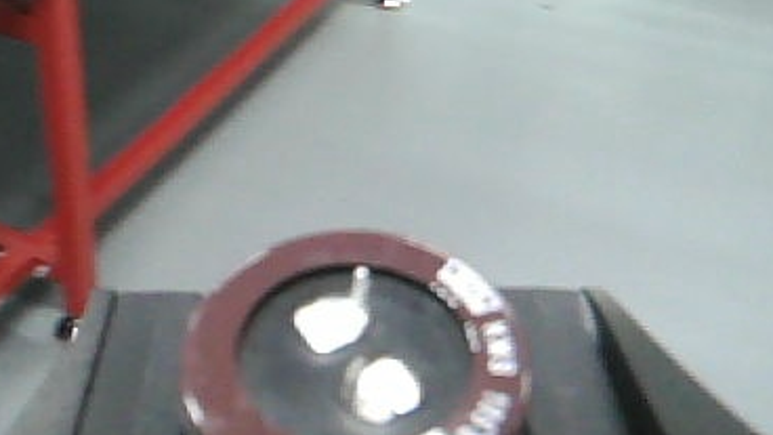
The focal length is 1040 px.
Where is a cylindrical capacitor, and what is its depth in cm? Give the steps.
Position in the image: (358, 370)
Endpoints: (187, 426), (519, 426)
Size in pixels = 519 − 187 = 332 px
Real size ≈ 2.7 cm
Distance = focal length × real size / size in pixels = 1040 × 2.7 / 332 = 8.5 cm
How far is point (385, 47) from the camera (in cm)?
245.0
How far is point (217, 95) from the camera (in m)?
2.023
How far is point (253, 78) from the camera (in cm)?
230.0
